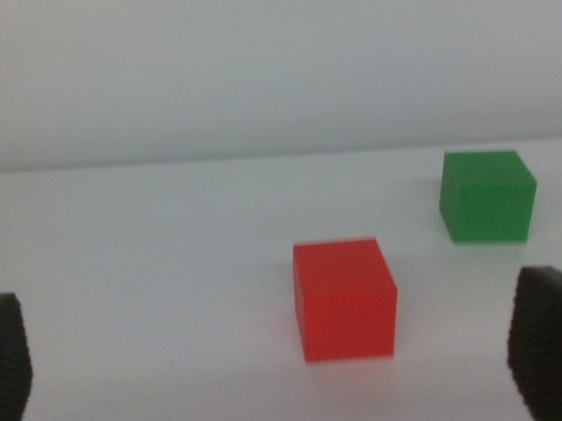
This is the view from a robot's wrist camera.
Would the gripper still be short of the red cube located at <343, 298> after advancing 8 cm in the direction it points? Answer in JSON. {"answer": true}
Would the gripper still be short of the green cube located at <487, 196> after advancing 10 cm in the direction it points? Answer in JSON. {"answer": true}
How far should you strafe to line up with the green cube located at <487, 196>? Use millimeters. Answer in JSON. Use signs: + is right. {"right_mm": 167}
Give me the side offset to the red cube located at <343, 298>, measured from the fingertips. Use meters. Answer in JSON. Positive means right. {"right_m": 0.051}
